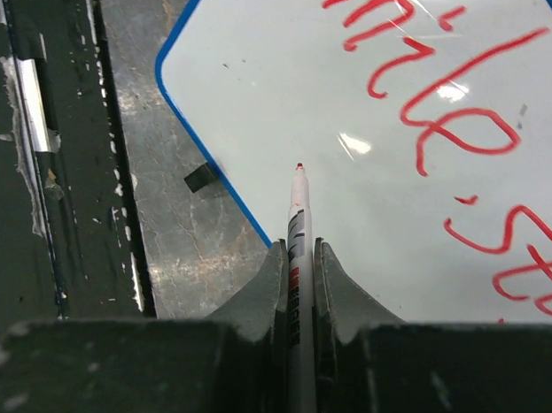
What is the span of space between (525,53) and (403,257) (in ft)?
0.383

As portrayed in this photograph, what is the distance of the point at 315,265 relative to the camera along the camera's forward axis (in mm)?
113

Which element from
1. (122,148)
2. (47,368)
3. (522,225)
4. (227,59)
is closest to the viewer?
(47,368)

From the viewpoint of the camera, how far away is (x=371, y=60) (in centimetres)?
17.8

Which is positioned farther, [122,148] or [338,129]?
[122,148]

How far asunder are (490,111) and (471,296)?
0.098 m

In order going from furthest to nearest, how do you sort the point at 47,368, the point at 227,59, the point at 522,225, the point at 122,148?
the point at 122,148 > the point at 227,59 > the point at 522,225 > the point at 47,368

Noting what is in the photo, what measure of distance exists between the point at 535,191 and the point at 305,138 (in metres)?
0.119

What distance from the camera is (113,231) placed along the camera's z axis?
0.305 metres

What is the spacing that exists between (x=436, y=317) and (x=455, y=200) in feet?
0.250

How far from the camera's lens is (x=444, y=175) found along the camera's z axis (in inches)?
7.05

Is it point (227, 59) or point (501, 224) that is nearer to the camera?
point (501, 224)

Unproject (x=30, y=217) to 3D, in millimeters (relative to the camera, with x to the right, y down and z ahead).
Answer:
(-184, 9, 304)

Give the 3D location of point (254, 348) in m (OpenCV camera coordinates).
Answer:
(-0.002, 0.017, 0.045)

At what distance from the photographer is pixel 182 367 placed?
0.033 meters

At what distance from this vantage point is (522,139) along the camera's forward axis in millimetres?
153

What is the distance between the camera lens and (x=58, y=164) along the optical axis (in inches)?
12.01

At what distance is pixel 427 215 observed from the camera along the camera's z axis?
0.631ft

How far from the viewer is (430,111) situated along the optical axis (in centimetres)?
17.1

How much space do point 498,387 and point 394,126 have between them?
16.8cm

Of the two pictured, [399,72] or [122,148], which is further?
[122,148]

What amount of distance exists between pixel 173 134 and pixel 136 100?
37 millimetres

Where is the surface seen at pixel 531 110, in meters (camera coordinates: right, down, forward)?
(0.104, -0.039, 0.147)
